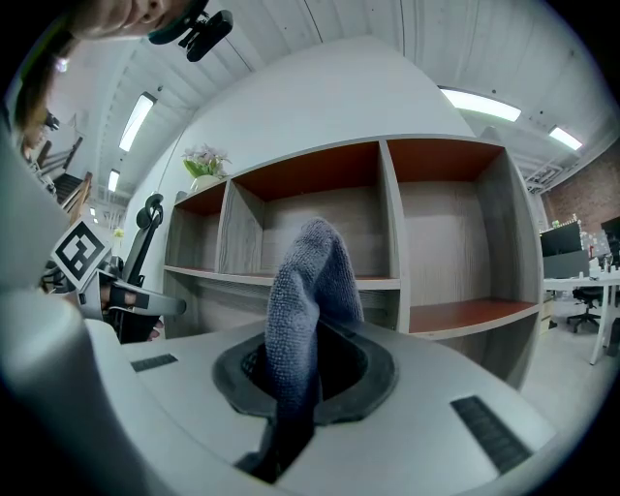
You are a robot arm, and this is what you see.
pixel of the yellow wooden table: can't see any yellow wooden table
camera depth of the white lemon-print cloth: not visible
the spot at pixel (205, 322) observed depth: 42.6 centimetres
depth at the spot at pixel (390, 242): 20.3 centimetres
